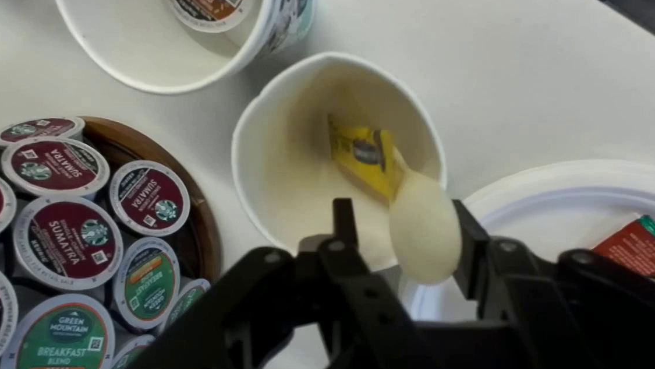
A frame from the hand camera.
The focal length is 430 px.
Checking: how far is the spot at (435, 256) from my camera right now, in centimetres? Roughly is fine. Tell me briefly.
In camera coordinates, the spot at (435, 256) has a depth of 15 centimetres.
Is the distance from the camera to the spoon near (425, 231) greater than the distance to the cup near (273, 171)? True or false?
false
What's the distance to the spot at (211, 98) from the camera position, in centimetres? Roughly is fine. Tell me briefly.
In this image, the depth of the spot at (211, 98) is roughly 29 centimetres.
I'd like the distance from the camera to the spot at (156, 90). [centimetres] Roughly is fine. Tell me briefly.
The spot at (156, 90) appears at a camera distance of 16 centimetres.
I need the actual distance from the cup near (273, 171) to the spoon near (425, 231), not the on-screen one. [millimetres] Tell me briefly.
Measured in 3D, the distance from the cup near (273, 171) to the spoon near (425, 231) is 75 millimetres.
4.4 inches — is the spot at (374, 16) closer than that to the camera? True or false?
false
